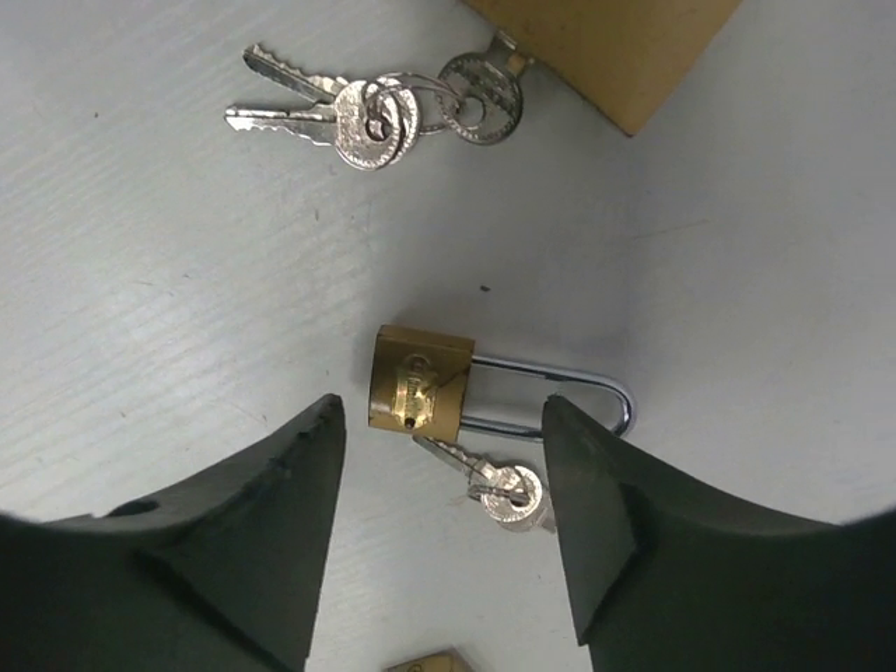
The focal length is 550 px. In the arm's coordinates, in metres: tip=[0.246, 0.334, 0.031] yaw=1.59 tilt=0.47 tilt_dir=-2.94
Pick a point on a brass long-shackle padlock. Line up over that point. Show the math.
Brass long-shackle padlock: at (422, 367)
Spot straight below the gripper: (444, 404)
Offset right in the image ≈ -0.006 m
Offset up in the image ≈ 0.012 m
Image right, in the arm's axes = (cos(yaw), sin(yaw)) = (cos(1.59), sin(1.59)) = (-0.019, 1.000)
Image up, in the arm's axes = (-sin(yaw), cos(yaw)) = (-1.000, -0.019)
Move = offset right * image right + offset up * image up = -0.006 * (-0.019, 1.000) + 0.012 * (-1.000, -0.019) = (-0.012, -0.006) m
Target = tip + move = (0.246, 0.334) + (-0.012, -0.006) = (0.234, 0.328) m
Distance to move = sqrt((-0.012)^2 + (-0.006)^2) = 0.013 m
Already lined up (within 0.02 m)? 0.013 < 0.02, so yes
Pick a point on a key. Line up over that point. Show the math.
Key: at (338, 125)
Spot straight below the gripper: (444, 404)
Offset right in the image ≈ -0.026 m
Offset up in the image ≈ 0.072 m
Image right, in the arm's axes = (cos(yaw), sin(yaw)) = (cos(1.59), sin(1.59)) = (-0.019, 1.000)
Image up, in the arm's axes = (-sin(yaw), cos(yaw)) = (-1.000, -0.019)
Move = offset right * image right + offset up * image up = -0.026 * (-0.019, 1.000) + 0.072 * (-1.000, -0.019) = (-0.072, -0.027) m
Target = tip + move = (0.246, 0.334) + (-0.072, -0.027) = (0.174, 0.307) m
Distance to move = sqrt((-0.072)^2 + (-0.027)^2) = 0.077 m
Already lined up (within 0.02 m)? 0.077 >= 0.02, so no
